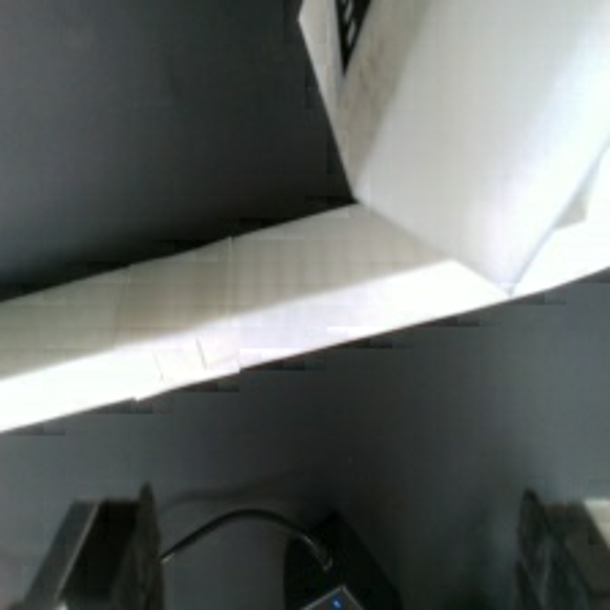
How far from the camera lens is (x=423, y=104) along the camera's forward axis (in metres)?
0.067

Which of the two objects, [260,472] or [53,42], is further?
[260,472]

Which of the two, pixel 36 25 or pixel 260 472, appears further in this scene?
pixel 260 472

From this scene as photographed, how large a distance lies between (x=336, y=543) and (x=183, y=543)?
11.1 centimetres

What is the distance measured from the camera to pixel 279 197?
201 millimetres

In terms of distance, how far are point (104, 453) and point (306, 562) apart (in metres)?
0.144

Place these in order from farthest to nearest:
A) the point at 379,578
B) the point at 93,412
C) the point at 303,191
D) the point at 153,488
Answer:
the point at 379,578 > the point at 153,488 > the point at 93,412 > the point at 303,191

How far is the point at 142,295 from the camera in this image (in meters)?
0.201

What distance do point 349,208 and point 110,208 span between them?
0.110 m

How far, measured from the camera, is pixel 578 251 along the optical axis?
0.185m

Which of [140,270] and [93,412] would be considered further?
[93,412]

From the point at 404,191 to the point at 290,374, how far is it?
0.614ft

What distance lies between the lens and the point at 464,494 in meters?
0.325

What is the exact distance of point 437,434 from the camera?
29.0 cm

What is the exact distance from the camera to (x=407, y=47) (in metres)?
0.064

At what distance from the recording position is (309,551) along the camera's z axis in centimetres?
31.8

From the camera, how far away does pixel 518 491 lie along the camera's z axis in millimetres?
327

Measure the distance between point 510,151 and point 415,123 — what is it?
17 mm

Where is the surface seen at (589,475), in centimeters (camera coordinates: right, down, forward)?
(21.1, 7.4, 32.5)

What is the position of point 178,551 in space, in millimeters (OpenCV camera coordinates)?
(-95, 103, 314)

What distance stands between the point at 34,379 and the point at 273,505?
16.6 cm

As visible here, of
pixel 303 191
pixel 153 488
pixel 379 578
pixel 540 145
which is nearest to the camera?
pixel 540 145

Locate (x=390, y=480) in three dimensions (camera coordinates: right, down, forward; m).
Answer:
(0.059, 0.073, 0.310)
